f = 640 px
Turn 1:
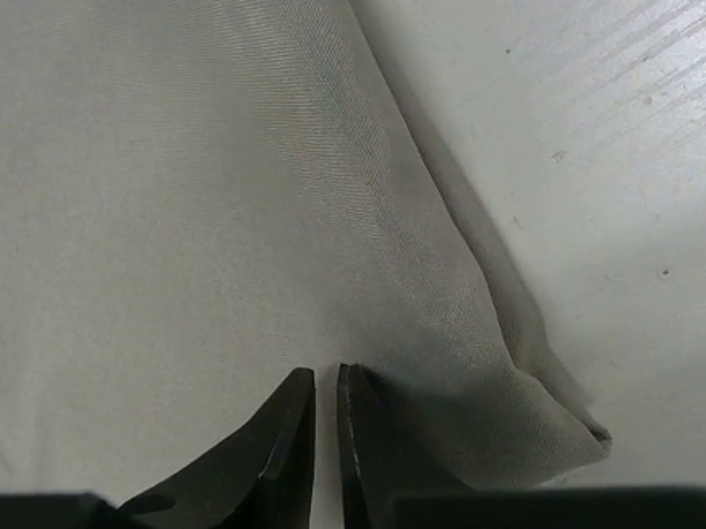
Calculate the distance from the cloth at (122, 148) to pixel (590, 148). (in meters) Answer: 0.140
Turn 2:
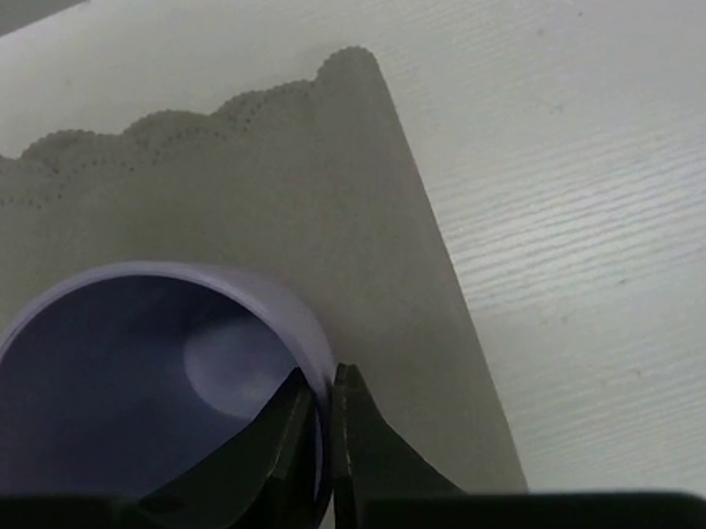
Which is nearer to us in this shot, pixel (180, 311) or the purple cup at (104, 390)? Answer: purple cup at (104, 390)
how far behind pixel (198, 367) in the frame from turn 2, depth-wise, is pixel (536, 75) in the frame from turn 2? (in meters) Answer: 0.060
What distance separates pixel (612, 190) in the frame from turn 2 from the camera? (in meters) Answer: 0.252
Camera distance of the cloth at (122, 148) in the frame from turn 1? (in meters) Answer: 0.198
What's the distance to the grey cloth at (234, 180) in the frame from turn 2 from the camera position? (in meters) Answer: 0.254
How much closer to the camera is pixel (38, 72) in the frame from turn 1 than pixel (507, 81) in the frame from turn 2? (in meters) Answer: 0.047
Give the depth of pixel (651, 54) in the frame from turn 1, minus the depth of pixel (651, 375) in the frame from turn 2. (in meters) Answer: -0.133
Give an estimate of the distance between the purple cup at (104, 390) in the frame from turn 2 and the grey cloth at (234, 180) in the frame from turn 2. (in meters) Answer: 0.113
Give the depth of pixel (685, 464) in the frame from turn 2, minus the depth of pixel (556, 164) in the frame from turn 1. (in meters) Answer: 0.116
